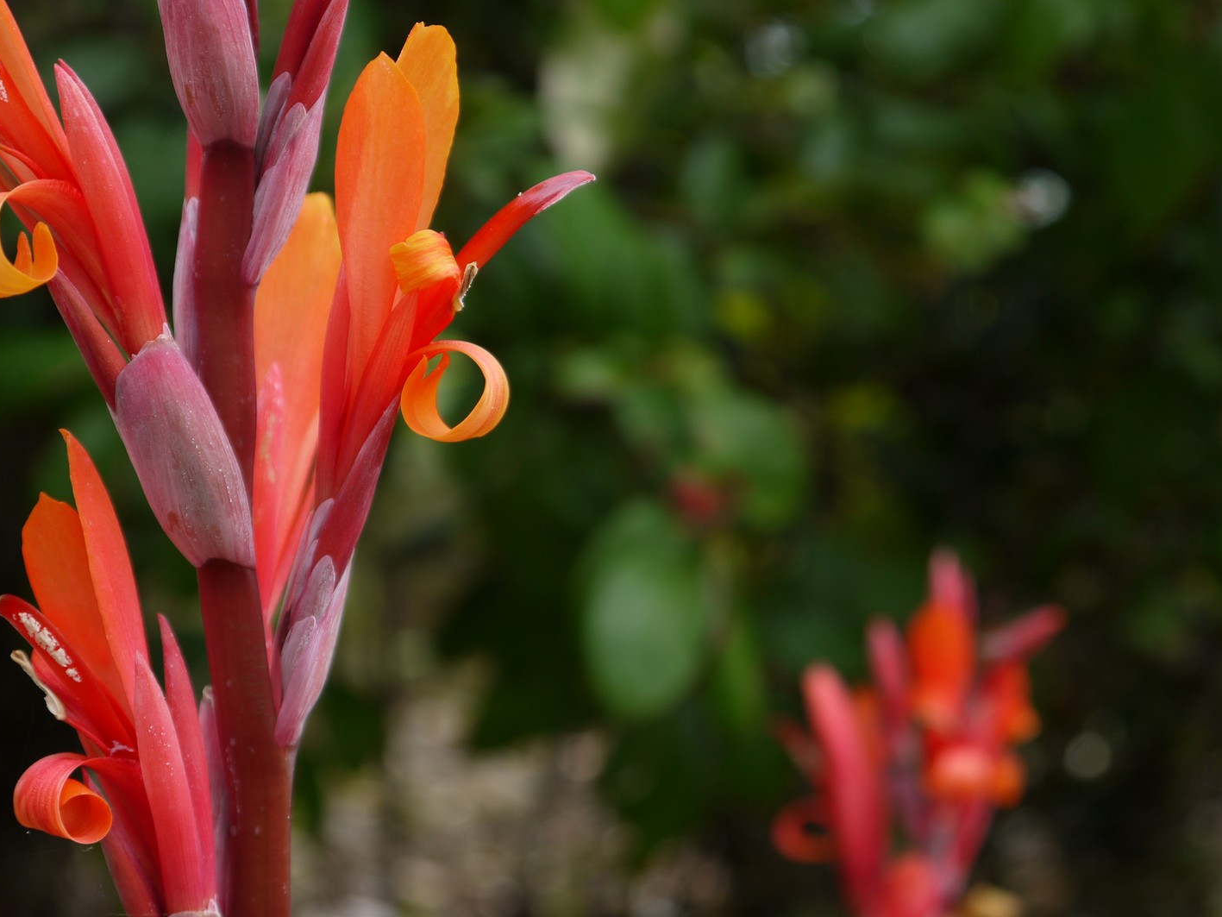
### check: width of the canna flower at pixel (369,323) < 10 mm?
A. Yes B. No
B

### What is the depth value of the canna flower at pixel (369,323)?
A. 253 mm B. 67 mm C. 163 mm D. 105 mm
C

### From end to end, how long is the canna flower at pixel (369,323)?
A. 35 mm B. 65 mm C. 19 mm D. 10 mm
B

